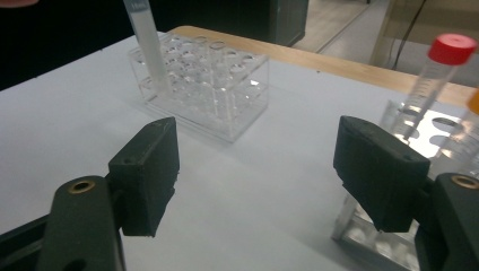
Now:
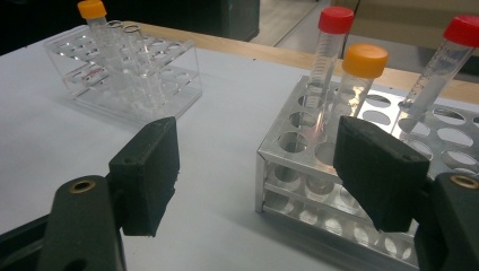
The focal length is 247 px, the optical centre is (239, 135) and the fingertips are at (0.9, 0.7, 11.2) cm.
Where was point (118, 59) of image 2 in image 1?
[196, 71]
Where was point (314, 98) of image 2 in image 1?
[404, 127]
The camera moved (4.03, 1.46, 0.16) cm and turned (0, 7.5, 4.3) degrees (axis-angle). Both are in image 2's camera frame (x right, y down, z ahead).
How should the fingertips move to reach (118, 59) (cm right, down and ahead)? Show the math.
Same point in image 1: (196, 71)
Lens distortion: small
With the camera's turn undone = (196, 71) rotated by (0, -7.5, -4.3) degrees = (157, 74)
Shift in x = 157 - 118 = 39 px
Pixels from centre = 157 - 239 = -82 px
Depth = (focal length · move right - pixels from centre · move ahead) / shift = (247 · 4.03 - (-82) · 0.16) / 39 = (995.41 - (-13.12)) / 39 = 1008.53 / 39 = 25.9 cm
Right of the camera ≈ -12.8 cm
Down from the camera ≈ -8.1 cm
Offset = (right, down, depth) - fingertips = (-12.8, -8.1, 25.9) - (0.9, 0.7, 11.2) = (-13.7, -8.8, 14.7) cm
Would the fingertips close on that exact spot? no
